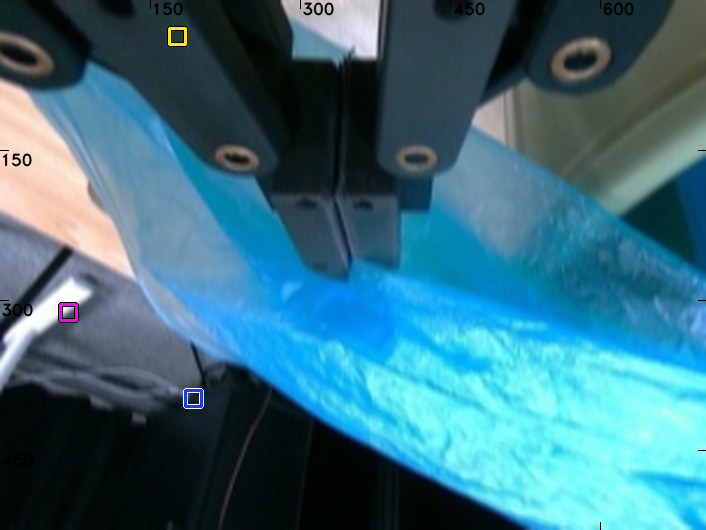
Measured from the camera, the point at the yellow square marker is 5 centimetres away.
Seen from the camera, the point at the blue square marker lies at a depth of 187 centimetres.
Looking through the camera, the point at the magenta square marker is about 165 centimetres away.
